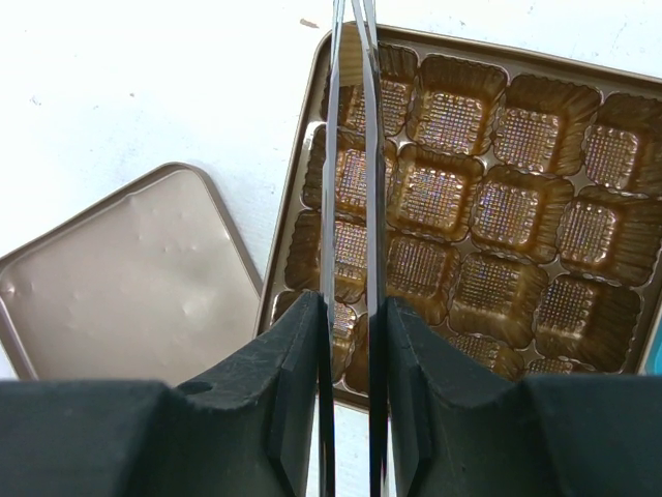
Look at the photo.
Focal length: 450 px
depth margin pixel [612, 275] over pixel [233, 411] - 169 mm
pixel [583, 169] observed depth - 219 mm
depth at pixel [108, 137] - 304 mm
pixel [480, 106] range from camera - 228 mm
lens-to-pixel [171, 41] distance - 290 mm
